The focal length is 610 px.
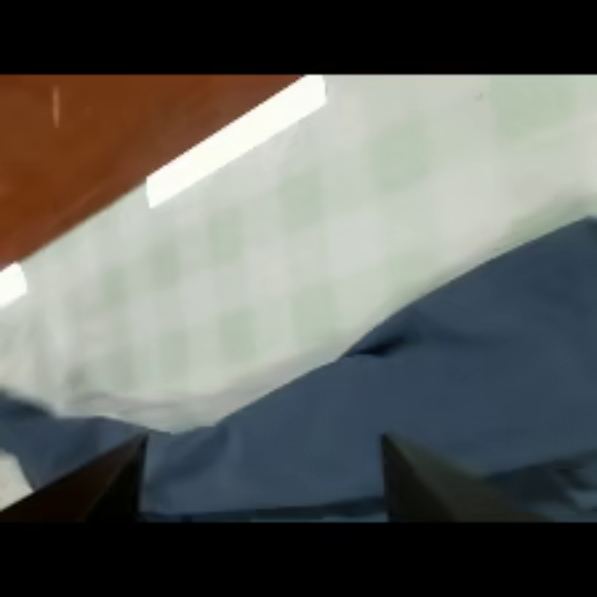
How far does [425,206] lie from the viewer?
0.362 metres

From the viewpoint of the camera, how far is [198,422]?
0.504 meters

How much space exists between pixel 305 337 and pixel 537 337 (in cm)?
15.7

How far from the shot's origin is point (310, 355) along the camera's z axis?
423 millimetres

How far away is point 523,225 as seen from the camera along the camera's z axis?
0.324 meters

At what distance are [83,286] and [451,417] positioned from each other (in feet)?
1.337

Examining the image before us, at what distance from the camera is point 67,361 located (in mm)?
640

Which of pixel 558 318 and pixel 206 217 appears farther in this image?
pixel 206 217

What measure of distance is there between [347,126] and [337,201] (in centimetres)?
4.8

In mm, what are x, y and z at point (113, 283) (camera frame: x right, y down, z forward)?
(-139, -46, 582)

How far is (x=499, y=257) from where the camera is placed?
328mm

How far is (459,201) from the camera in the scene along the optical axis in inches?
13.67

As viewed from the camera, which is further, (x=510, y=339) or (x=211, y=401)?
(x=211, y=401)

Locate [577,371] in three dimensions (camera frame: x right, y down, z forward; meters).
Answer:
(0.157, 0.020, 0.304)

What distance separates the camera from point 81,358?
623mm

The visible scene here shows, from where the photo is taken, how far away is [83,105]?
1.418ft

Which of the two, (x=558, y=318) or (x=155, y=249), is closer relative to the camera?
(x=558, y=318)

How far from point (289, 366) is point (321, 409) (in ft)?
0.172

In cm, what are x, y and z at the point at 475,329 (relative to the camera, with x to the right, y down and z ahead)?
(11.8, -0.1, 33.4)

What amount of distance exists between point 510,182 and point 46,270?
0.501 m

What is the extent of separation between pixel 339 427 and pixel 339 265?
0.350 feet
